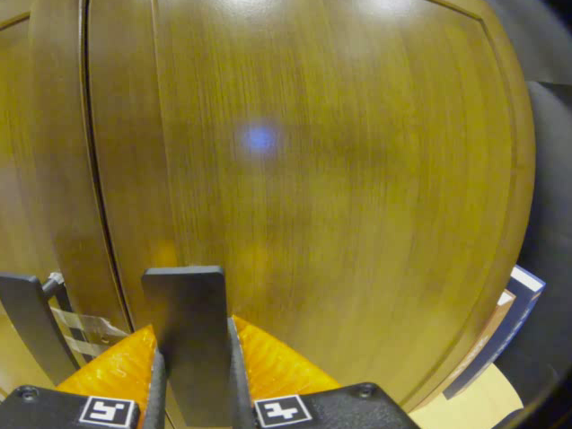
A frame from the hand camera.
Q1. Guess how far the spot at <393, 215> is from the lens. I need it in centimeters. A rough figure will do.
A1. Looks like 14 cm.

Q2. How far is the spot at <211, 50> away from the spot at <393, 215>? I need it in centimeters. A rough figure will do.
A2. About 12 cm, straight-line.

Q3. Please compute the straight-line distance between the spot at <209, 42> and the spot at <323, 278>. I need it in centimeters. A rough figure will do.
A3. Roughly 14 cm in a straight line.

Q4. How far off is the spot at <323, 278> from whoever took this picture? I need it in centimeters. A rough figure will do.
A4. Approximately 15 cm.

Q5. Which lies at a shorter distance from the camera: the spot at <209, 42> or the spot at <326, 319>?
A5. The spot at <209, 42> is closer.

